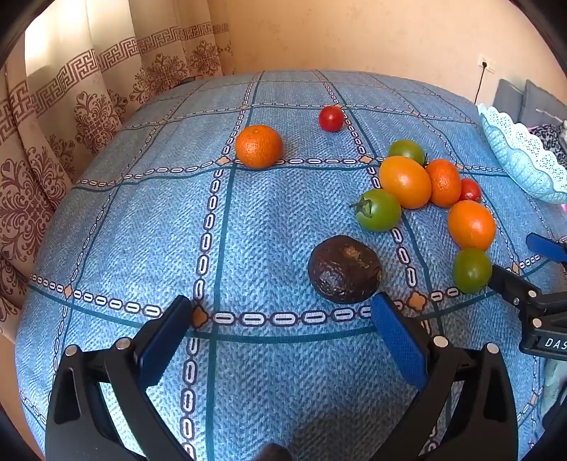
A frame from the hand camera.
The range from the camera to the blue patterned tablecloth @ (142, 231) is 14.2 centimeters.
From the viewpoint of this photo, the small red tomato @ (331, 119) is 19.8 centimeters away.
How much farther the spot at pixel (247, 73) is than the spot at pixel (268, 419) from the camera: 32.0 centimeters.
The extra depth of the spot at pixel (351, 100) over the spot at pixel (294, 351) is 16.7 centimeters.
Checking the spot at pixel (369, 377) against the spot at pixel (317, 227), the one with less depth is the spot at pixel (369, 377).
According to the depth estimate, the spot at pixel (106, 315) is 10.2 centimeters from the camera.
